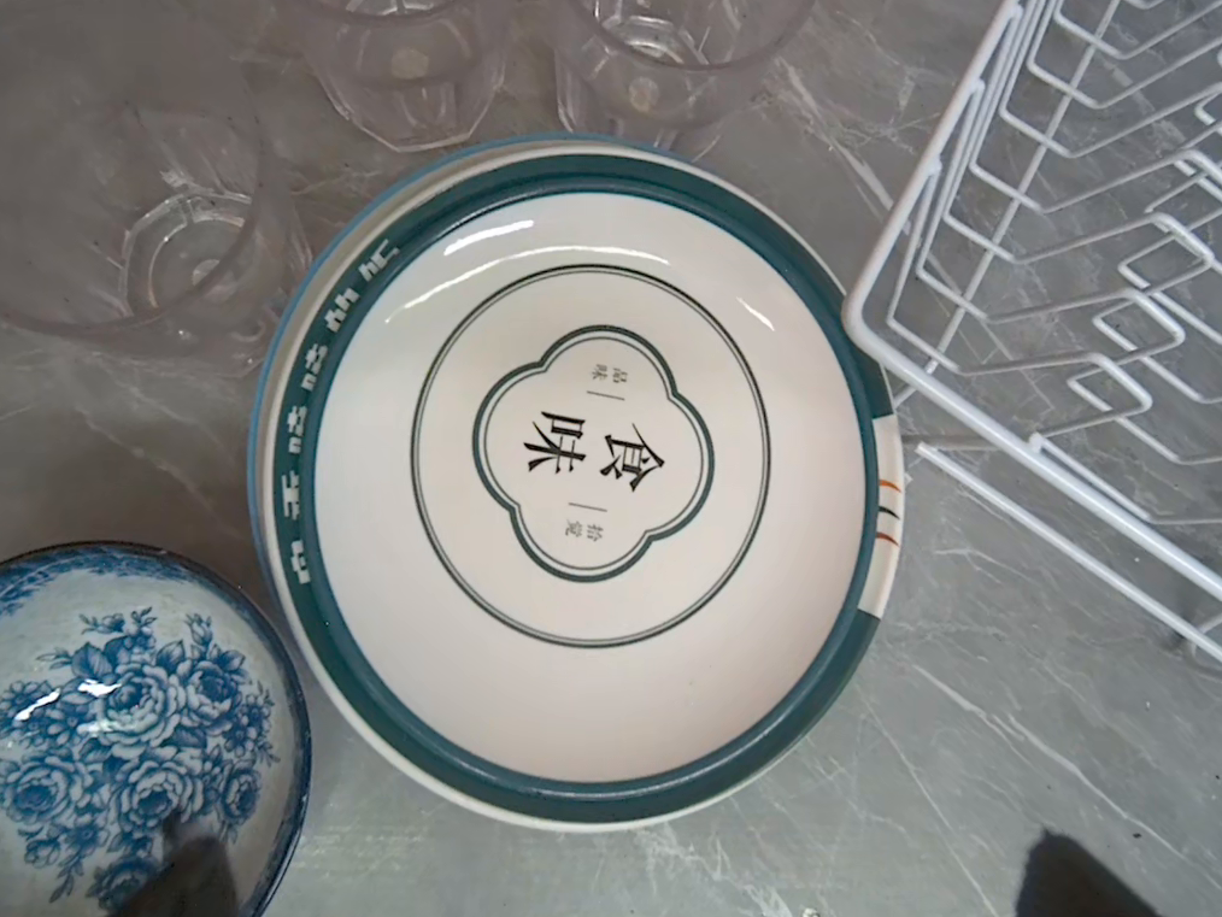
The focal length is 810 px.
Question: To push the blue-patterned bowl located at (80, 705) off the nearer of the photo's left and right edges, which side of it do I poke, left or right?
Answer: right

Question: Trimming one side off the image so that the part of the blue-patterned bowl located at (80, 705) is cut out, which side goes, the right or left?
Answer: left

